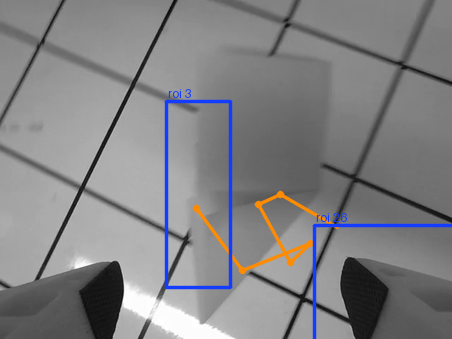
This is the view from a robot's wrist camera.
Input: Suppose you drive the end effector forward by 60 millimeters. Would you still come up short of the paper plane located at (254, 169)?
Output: Yes
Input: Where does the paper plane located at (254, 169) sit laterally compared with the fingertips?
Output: Roughly 20 millimeters to the right.
